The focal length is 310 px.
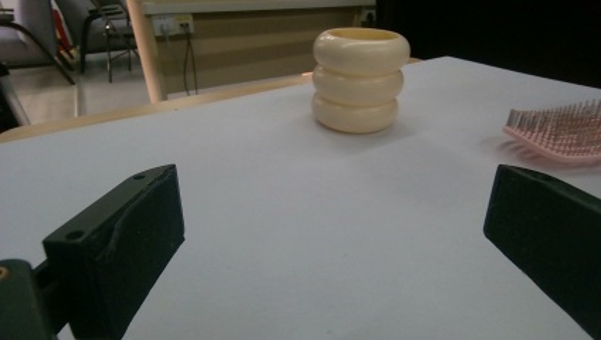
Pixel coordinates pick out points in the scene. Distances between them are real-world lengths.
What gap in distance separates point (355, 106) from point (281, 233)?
17.5 centimetres

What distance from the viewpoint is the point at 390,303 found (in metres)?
0.17

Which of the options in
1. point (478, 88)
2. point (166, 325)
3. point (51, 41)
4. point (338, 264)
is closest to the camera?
point (166, 325)

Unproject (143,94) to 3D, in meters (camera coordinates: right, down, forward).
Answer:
(-1.302, -0.631, 2.545)

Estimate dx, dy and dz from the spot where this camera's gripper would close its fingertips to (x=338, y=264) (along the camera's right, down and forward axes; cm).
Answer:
(1.4, 5.9, 8.6)

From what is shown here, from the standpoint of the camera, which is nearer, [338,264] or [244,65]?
[338,264]

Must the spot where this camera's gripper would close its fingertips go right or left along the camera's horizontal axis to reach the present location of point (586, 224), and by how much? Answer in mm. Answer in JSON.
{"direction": "right", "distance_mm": 53}

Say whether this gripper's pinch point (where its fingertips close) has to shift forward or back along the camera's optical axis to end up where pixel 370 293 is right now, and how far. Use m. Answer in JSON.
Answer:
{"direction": "forward", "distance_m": 0.068}

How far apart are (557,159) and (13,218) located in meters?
0.48

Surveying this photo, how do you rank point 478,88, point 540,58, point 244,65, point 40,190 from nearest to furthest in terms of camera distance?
point 40,190
point 478,88
point 540,58
point 244,65

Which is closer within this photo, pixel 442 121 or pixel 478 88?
pixel 442 121

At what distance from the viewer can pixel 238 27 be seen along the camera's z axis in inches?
61.22

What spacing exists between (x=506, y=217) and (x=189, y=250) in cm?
18.4

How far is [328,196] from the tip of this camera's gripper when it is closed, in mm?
148

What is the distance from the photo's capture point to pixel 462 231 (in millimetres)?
223

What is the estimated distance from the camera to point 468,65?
0.62 metres

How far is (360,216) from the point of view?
23.7cm

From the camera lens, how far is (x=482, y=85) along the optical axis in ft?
1.67

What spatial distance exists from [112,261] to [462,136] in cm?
37.3

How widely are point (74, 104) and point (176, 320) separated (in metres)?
2.84

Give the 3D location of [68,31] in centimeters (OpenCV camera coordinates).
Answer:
(-247.0, -147.4, 325.1)

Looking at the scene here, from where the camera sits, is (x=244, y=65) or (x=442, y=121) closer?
(x=442, y=121)

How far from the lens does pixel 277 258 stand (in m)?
0.20

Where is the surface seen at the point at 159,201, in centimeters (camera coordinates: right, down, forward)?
(-3.6, 0.8, 7.9)

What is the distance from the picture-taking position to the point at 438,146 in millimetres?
332

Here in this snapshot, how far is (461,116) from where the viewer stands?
0.40 metres

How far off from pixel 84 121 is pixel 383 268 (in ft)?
1.46
